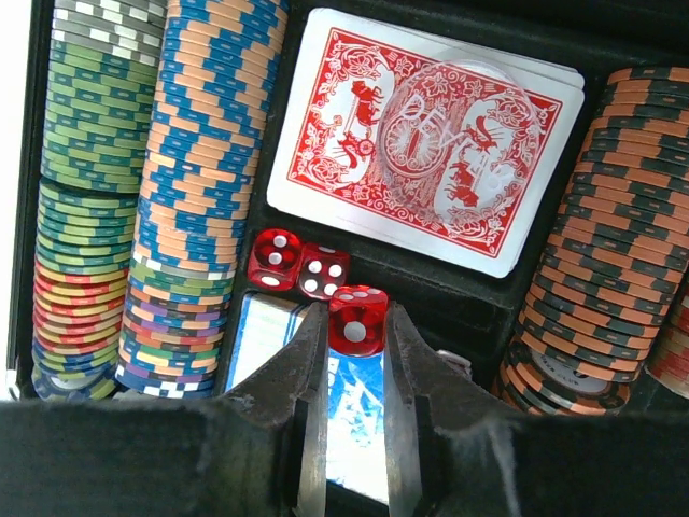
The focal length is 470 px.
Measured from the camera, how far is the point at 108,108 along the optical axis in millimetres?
178

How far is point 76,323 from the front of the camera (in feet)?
0.663

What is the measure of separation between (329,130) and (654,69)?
0.102 m

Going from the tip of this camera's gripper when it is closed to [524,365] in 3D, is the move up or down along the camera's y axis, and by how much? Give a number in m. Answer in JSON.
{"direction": "down", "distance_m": 0.020}

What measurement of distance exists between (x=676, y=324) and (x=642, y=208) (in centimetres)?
4.7

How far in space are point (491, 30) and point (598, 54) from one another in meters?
0.033

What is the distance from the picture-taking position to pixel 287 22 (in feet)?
0.559

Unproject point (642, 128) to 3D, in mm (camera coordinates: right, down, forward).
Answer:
(85, -37, 128)

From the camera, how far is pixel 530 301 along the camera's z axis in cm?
15.9

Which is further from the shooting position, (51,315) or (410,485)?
(51,315)

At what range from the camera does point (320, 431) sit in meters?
0.076

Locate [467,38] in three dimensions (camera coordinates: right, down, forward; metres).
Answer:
(0.040, -0.072, 0.149)

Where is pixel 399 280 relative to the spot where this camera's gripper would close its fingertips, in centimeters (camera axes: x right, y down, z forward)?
(1.7, -0.8, 3.4)

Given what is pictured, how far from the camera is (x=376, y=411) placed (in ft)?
0.586

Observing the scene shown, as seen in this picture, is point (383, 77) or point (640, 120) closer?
point (640, 120)

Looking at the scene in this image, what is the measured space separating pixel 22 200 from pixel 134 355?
3.49 inches

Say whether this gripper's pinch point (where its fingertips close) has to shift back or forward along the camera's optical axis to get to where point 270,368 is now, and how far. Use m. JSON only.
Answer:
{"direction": "back", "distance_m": 0.058}

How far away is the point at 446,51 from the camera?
153 millimetres

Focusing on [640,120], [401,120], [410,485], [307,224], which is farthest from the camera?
[307,224]

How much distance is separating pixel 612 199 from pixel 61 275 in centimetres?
20.6

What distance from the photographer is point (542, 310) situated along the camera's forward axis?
15.0 centimetres

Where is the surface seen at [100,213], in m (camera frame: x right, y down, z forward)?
(-0.098, -0.018, 0.190)

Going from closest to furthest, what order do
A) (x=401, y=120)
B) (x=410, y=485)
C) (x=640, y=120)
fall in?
(x=410, y=485), (x=640, y=120), (x=401, y=120)

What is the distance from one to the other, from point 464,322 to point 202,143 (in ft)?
0.386

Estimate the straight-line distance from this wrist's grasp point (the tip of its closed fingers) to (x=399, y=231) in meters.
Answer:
0.037

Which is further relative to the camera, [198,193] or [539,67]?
[198,193]

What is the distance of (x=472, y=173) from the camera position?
156 mm
